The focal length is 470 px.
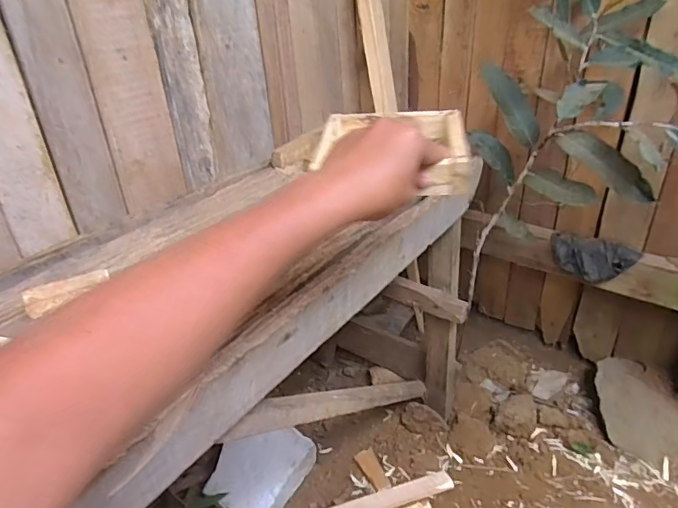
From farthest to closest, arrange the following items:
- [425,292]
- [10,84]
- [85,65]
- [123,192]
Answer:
[425,292]
[123,192]
[85,65]
[10,84]

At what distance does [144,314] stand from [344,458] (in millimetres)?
896

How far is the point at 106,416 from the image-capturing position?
0.808ft

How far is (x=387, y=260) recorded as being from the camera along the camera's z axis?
2.106 feet

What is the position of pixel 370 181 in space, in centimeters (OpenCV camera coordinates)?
(2.4, -5.6, 36.6)

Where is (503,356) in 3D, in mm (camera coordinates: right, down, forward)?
(430, 268, 1223)

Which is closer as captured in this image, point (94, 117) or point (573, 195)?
point (94, 117)

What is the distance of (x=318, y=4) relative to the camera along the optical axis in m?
1.004

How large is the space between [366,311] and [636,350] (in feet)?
2.285

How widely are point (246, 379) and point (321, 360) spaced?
0.870 meters

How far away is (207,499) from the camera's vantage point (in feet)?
2.972

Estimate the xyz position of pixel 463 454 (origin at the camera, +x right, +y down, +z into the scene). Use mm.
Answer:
(266, 427, 1000)

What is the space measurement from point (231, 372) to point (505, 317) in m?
1.120

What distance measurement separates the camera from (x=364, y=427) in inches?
43.44

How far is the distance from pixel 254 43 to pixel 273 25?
49 millimetres

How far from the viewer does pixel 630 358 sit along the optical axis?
1.165 metres

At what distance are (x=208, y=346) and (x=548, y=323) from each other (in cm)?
120.3

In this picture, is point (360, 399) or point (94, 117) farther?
point (360, 399)

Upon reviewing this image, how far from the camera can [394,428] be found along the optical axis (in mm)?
1080

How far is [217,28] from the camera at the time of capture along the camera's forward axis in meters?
0.816

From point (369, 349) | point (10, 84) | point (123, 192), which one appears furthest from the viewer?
point (369, 349)

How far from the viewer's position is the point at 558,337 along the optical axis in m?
1.294

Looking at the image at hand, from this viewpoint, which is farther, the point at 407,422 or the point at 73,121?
the point at 407,422
